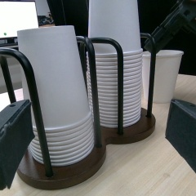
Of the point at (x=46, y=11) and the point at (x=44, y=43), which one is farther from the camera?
The point at (x=46, y=11).
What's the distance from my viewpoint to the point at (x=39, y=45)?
Around 144 mm.
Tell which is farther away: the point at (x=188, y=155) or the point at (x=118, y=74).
The point at (x=118, y=74).
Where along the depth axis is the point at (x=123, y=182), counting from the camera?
Around 171 mm.
